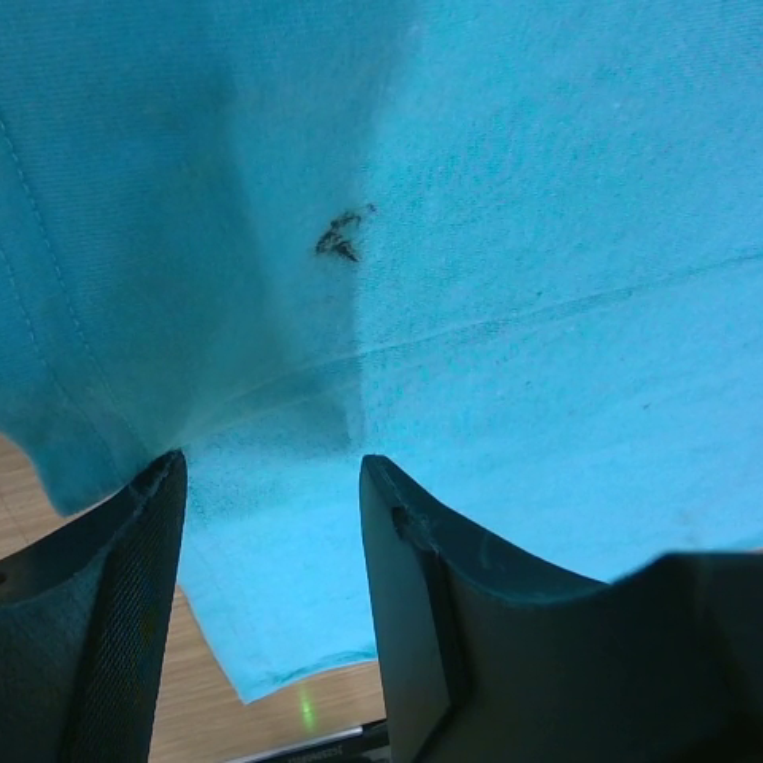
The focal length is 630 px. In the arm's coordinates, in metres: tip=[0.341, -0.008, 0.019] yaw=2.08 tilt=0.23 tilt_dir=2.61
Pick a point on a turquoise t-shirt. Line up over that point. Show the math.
Turquoise t-shirt: at (496, 318)
Going straight down, the gripper lands at: (272, 442)
Error right in the image ≈ 0.050 m
Error up in the image ≈ 0.033 m
Image right, in the arm's axes = (cos(yaw), sin(yaw)) = (cos(2.08), sin(2.08)) = (-0.487, 0.873)
Image up, in the arm's axes = (-sin(yaw), cos(yaw)) = (-0.873, -0.487)
Move = error right × image right + error up × image up = 0.050 × (-0.487, 0.873) + 0.033 × (-0.873, -0.487) = (-0.053, 0.028) m
New position = tip + move = (0.341, -0.008) + (-0.053, 0.028) = (0.288, 0.020) m
Distance to move = √((-0.053)² + 0.028²) = 0.060 m
Lined up before moving (within 0.02 m)? 0.060 ≥ 0.02, so no
